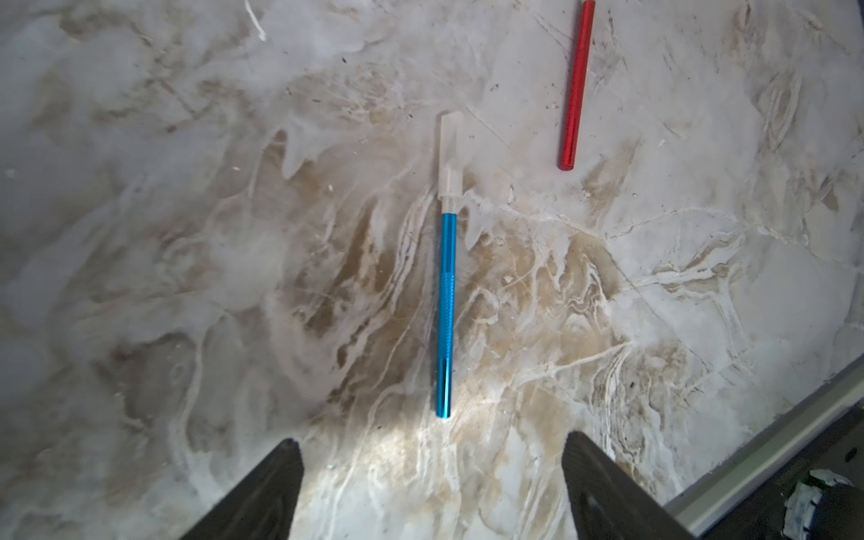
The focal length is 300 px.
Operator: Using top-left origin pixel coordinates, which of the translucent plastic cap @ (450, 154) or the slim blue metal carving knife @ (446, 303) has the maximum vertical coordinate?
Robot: the slim blue metal carving knife
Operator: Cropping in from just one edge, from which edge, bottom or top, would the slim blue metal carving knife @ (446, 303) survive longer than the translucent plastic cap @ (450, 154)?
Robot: top
